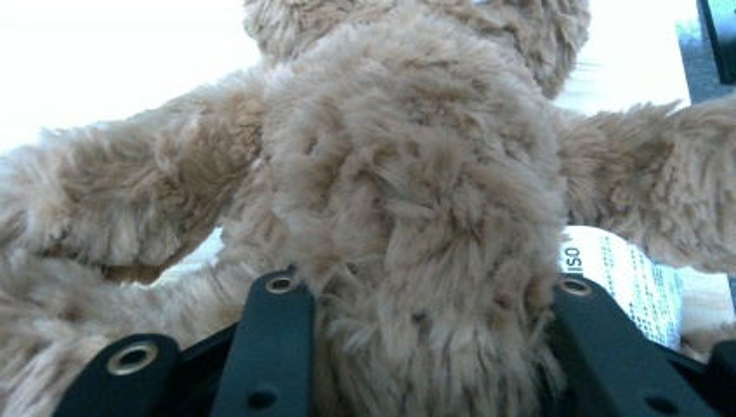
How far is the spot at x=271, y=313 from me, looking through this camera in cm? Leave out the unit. 6.8
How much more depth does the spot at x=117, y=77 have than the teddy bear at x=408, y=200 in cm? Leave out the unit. 18.5
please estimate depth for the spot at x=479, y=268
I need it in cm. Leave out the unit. 6.9
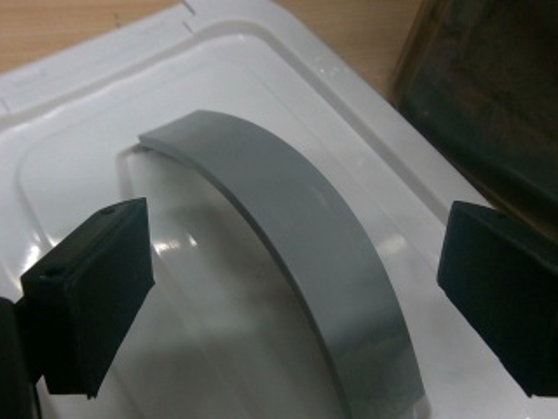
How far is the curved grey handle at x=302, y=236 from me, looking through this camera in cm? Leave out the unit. 8.8
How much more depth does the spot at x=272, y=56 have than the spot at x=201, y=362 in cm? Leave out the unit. 5.7
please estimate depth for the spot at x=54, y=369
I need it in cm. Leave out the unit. 6.4
